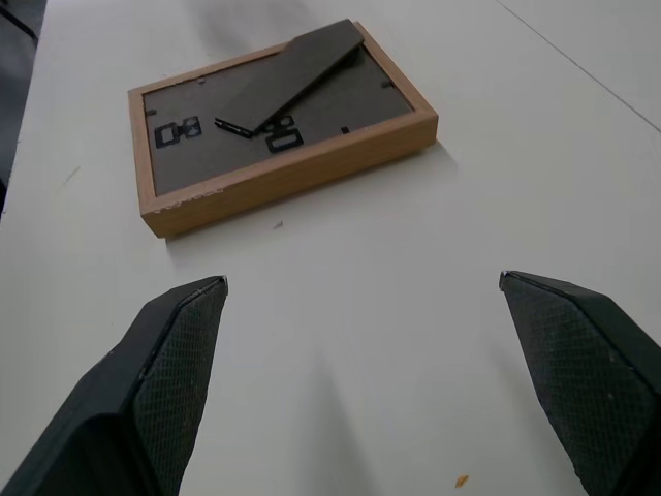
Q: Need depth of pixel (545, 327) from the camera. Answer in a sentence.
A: The camera is 8.5 cm from pixel (545, 327).
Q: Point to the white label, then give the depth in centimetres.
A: I don't see the white label anywhere in the frame.
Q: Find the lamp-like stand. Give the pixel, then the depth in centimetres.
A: This image doesn't seem to have a lamp-like stand in it.
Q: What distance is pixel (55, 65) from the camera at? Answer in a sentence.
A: The depth is 35.4 cm.
